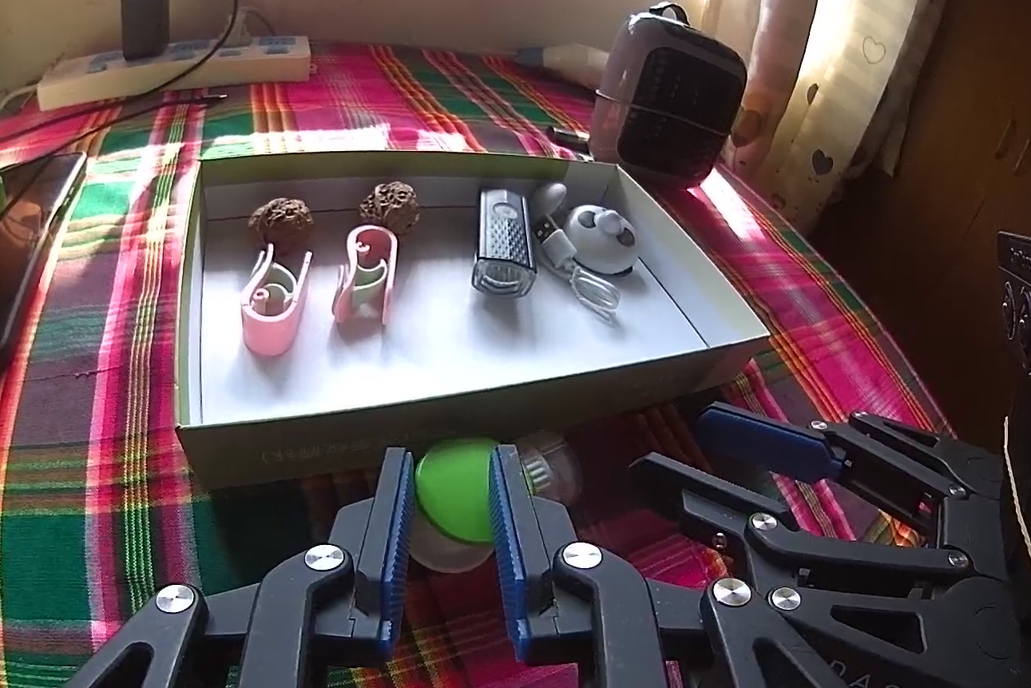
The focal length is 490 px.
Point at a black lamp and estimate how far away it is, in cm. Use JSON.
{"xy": [504, 245], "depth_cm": 21.2}
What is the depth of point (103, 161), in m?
0.243
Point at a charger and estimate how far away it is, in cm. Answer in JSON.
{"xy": [145, 21], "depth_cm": 28.9}
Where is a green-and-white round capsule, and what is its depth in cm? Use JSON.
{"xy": [454, 497], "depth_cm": 12.4}
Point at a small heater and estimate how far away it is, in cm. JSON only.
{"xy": [670, 101], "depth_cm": 30.4}
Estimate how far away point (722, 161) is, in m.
0.485
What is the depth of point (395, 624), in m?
0.072
